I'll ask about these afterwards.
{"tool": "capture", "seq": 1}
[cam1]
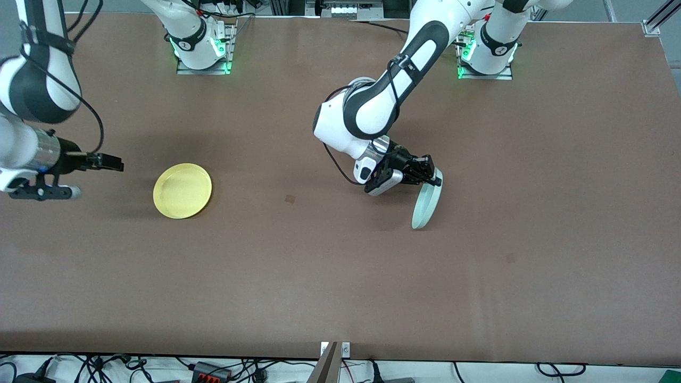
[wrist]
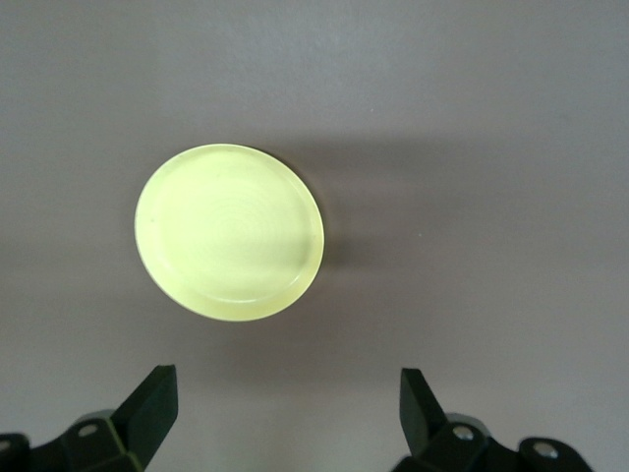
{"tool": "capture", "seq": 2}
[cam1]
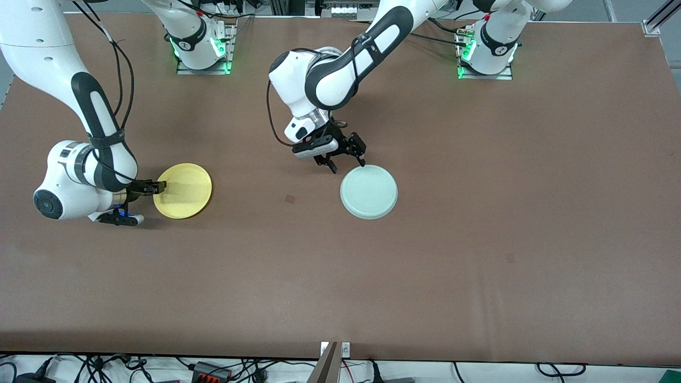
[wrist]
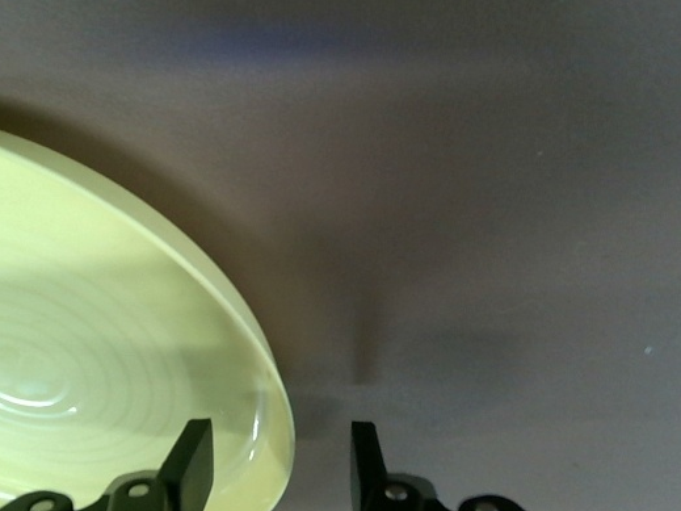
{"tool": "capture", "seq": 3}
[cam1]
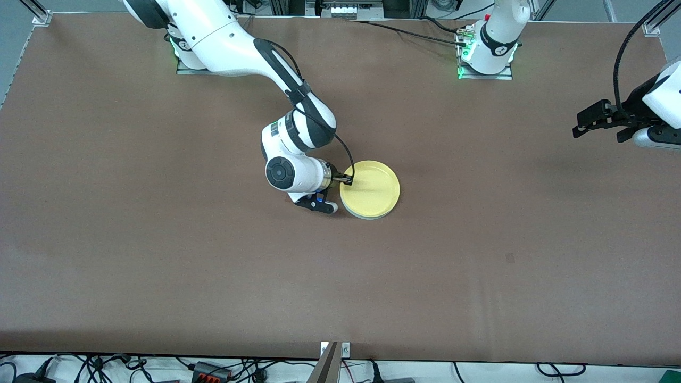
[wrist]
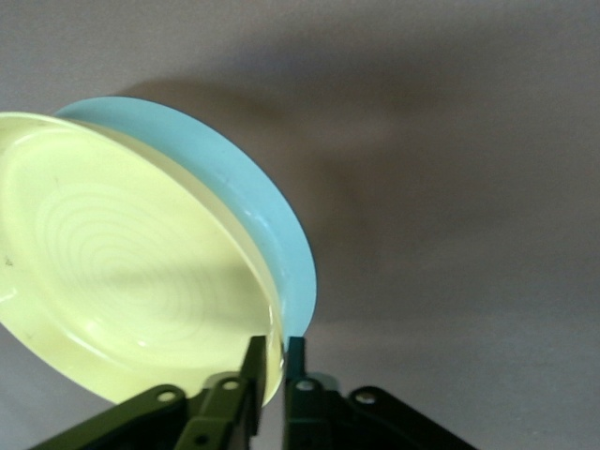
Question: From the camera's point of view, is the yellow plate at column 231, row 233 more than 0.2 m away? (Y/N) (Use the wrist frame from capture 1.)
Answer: Y

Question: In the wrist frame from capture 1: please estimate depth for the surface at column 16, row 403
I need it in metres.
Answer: 0.471 m

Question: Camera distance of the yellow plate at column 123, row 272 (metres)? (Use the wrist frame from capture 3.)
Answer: 0.179 m

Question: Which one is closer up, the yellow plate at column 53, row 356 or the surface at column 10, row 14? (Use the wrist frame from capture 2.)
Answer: the surface at column 10, row 14

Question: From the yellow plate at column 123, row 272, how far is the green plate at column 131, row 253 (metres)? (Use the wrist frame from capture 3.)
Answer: 0.016 m

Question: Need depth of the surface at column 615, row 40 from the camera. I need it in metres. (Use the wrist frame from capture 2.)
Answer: 0.102 m

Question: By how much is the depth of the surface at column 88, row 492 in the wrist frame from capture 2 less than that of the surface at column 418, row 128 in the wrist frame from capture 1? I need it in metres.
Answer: 0.166 m

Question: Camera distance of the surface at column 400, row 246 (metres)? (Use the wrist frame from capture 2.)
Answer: 0.130 m

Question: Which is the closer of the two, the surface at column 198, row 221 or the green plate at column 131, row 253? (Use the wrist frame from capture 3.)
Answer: the surface at column 198, row 221

